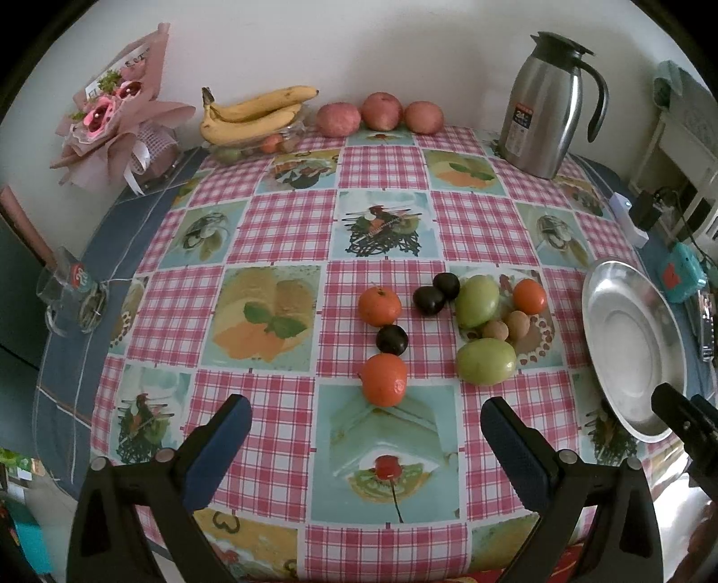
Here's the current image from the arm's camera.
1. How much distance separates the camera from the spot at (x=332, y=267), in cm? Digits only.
28.0
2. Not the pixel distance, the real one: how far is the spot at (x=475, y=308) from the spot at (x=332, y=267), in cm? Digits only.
14.7
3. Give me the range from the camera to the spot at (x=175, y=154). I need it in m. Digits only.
0.422
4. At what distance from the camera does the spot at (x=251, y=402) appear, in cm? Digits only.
21.5
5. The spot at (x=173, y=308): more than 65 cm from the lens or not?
no
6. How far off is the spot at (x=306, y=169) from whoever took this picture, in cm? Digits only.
36.3
